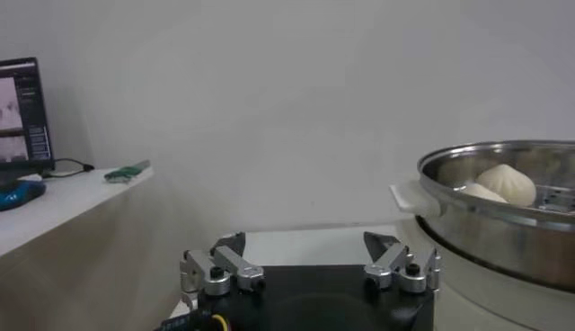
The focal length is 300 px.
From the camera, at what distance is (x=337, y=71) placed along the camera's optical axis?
639 mm

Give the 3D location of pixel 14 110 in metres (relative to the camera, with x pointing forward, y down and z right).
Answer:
(0.670, -0.133, -0.631)

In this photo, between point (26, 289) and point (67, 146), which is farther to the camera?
point (26, 289)

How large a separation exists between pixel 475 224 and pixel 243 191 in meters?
0.540

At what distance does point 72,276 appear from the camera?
877 millimetres

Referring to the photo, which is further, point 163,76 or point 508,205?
point 163,76

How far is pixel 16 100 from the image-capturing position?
667 mm

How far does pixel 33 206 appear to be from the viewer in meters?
0.452

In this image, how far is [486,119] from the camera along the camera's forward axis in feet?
2.055

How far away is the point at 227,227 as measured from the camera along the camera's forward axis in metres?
0.772

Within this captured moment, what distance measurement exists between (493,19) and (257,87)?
1.627 ft

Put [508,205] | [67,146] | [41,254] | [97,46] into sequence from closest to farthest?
[508,205] < [97,46] < [67,146] < [41,254]

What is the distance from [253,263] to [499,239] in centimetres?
45.6

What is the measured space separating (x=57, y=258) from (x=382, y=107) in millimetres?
1003

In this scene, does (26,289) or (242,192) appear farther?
(26,289)

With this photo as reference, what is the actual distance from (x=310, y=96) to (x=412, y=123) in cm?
23.4

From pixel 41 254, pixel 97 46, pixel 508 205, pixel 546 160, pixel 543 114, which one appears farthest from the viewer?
pixel 41 254

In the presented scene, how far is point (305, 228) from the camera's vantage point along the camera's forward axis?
74.5 centimetres

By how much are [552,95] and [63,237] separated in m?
1.262

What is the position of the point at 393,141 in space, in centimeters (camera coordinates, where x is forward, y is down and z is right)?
(66.4, -6.0, 23.4)

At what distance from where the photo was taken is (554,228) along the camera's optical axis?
243 mm

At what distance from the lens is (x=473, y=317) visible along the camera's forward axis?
0.323 metres

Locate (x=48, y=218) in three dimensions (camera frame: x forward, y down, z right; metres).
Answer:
(0.397, 0.067, -0.328)
